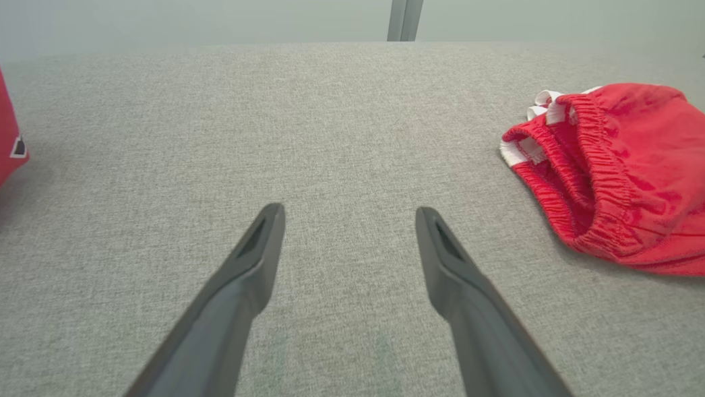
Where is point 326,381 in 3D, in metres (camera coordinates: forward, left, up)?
(0.135, 0.011, -0.076)

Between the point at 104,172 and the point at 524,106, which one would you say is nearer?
the point at 104,172

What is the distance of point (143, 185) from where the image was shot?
18.6 centimetres

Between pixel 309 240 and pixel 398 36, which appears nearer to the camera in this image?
pixel 309 240

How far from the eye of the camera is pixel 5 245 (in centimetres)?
15.3

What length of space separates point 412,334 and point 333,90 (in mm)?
200

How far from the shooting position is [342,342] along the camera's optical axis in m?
0.145

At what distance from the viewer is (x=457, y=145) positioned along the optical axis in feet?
0.787

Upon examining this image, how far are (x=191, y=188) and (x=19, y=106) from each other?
167 millimetres

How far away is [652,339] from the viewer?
16.3 centimetres

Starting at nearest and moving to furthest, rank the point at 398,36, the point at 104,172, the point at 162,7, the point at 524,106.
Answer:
the point at 104,172 → the point at 524,106 → the point at 162,7 → the point at 398,36

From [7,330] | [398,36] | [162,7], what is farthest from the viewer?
[398,36]

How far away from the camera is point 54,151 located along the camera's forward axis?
0.197m

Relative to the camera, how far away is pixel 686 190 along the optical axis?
0.585 feet

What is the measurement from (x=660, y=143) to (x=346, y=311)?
0.216 metres

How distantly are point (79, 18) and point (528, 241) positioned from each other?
0.623m

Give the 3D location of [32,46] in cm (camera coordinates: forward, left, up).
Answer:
(44.3, 46.9, 22.4)

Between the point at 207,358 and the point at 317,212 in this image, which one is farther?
the point at 317,212

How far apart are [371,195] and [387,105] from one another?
0.099 m

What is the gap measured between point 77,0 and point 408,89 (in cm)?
49.3

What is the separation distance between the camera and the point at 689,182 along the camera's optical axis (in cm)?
18.0

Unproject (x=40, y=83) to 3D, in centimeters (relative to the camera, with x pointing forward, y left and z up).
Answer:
(24.2, 24.7, 9.1)

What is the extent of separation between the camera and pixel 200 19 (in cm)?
50.5
